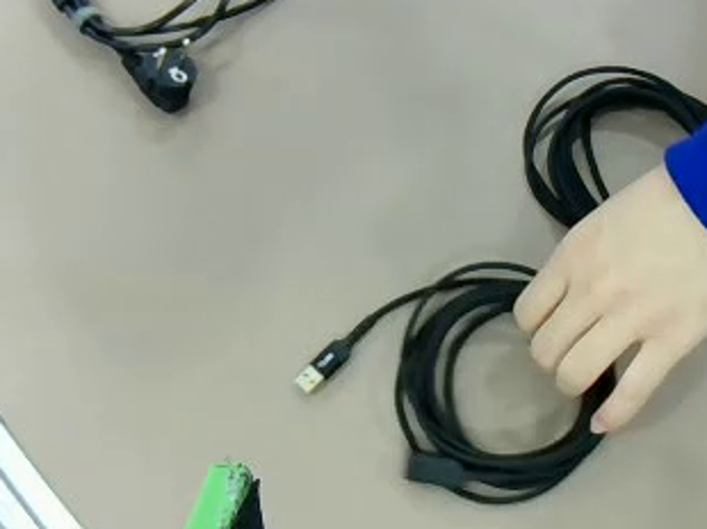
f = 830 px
| distant one of the point at <705, 320>, the point at <142, 135> | The point at <142, 135> |
| estimated depth of the point at <53, 46> | 564 mm |
| real distance the point at <523, 347> to the point at <391, 523> | 128 mm |
| camera depth of the point at <391, 523> | 452 mm |
